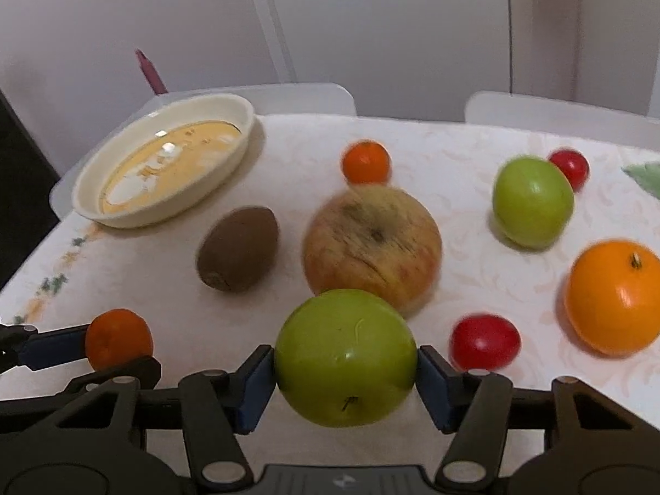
Input: Cutting a taut straight cable from the camera to each object, which object, the green apple at 344,351 or the kiwi at 237,252, gets the longer cable?
Output: the kiwi
Input: Would a gripper nudging the little red fruit at 484,341 straight to the image's closest side edge push it right or left?
Output: right
Input: If the camera had to dodge the white plate at 228,108, which way should it dodge, left or right?
Output: right
Input: If the picture were mirrored horizontally, on which side of the green apple at 344,351 would the little red fruit at 484,341 show up, right or left?
Output: left
Input: Which side of the photo, bottom or top, should a crop start from so that the kiwi at 237,252 disappears before the little red fruit at 484,341?
Output: top
Input: Looking from the bottom of the picture upward, is the little red fruit at 484,341 seen later than the kiwi at 237,252?
Output: no
